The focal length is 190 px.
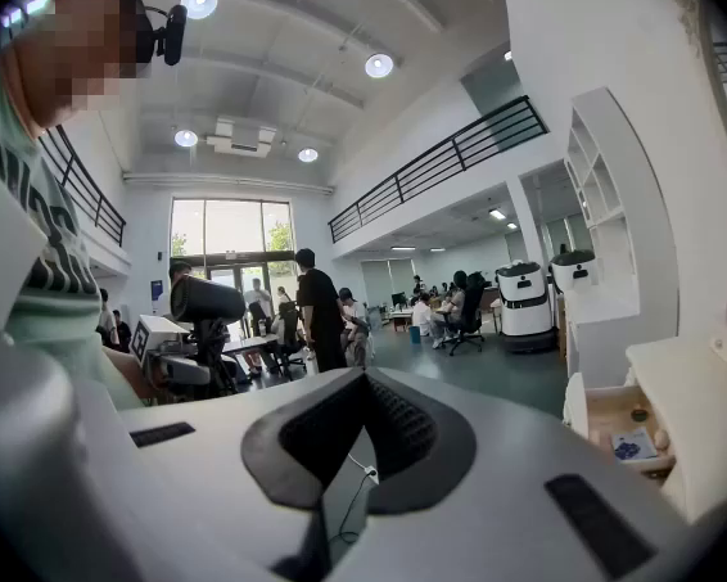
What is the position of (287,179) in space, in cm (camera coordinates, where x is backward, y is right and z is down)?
(-536.3, -246.6, -354.9)

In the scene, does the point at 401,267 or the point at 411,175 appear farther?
the point at 401,267

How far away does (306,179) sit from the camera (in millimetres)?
5783

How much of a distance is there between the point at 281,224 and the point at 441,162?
498.3 cm

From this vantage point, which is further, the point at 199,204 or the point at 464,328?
the point at 199,204

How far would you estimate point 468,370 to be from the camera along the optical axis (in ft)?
6.640

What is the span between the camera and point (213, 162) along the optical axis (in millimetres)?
3959

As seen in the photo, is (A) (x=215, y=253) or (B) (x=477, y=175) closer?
(B) (x=477, y=175)

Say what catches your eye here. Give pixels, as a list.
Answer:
- drawer [615, 420]

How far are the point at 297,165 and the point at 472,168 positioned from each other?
215.56 inches

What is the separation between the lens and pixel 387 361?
2.973 m

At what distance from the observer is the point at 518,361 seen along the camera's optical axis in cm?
181.9

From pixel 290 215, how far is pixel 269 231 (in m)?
0.924

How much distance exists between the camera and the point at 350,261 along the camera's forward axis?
6987 mm

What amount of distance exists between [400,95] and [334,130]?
2.237 m

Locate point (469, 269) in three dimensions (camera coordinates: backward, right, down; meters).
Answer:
(-6.867, 4.071, -0.790)

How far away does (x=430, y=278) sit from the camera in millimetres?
7646

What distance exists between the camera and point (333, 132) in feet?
15.728
